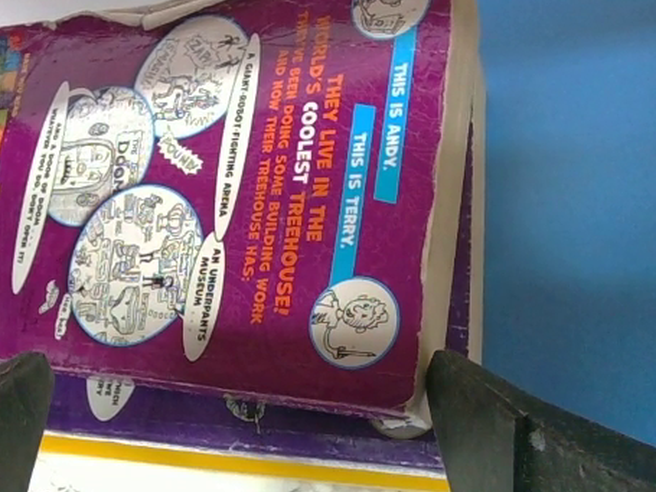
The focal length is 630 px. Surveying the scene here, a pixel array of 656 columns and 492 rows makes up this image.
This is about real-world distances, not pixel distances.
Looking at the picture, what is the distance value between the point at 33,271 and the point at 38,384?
79mm

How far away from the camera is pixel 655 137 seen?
19.7 cm

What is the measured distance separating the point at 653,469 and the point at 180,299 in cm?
12.6

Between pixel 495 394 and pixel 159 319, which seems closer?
pixel 495 394

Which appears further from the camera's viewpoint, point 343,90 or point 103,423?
point 103,423

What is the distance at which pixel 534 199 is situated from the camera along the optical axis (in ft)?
0.662

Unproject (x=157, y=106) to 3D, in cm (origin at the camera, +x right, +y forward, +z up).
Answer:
(-5.5, 20.1, 4.5)

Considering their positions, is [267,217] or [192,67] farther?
[192,67]

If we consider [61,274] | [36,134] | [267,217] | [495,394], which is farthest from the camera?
[36,134]

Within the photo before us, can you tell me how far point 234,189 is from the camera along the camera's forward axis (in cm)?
17.9

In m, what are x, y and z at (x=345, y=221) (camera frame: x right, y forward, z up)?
(0.004, 0.163, 0.006)

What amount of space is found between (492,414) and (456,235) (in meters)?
0.062

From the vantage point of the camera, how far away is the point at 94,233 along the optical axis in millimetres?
194

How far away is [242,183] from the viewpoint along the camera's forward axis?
17.9cm

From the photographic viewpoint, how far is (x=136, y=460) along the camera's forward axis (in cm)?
37.1

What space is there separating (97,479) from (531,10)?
1.146ft

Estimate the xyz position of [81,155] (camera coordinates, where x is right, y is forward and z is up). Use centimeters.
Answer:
(-8.4, 20.7, 3.1)

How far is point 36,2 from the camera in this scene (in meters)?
0.451

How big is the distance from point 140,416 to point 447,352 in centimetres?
10.6

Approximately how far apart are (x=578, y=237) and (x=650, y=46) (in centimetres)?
6.7

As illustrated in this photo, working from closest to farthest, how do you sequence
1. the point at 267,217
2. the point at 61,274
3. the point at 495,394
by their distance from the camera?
the point at 495,394
the point at 267,217
the point at 61,274

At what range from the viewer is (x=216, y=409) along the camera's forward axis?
18.4 centimetres

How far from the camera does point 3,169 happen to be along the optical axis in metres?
0.220
